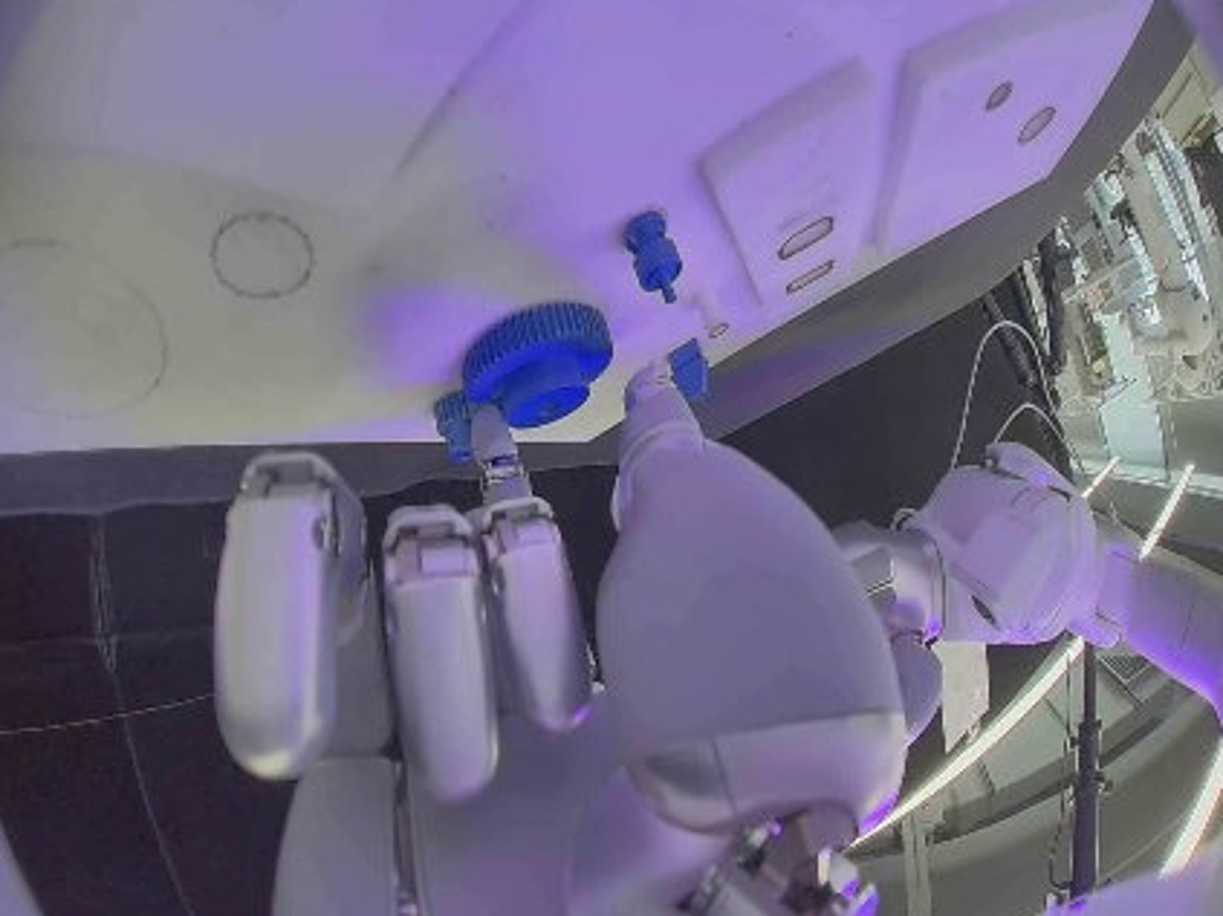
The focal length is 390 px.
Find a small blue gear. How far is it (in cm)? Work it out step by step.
Location: (536, 365)
Edges: (468, 400), (608, 330)
Size in the image = √((608 - 468)² + (400 - 330)²) = 157 px
Actual size ≈ 5.5 cm
Distance from the camera = focal length × actual size / size in the image = 390 × 5.5 / 157 = 13.7 cm
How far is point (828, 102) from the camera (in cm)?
7.5
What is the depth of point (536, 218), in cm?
9.1
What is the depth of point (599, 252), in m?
0.113
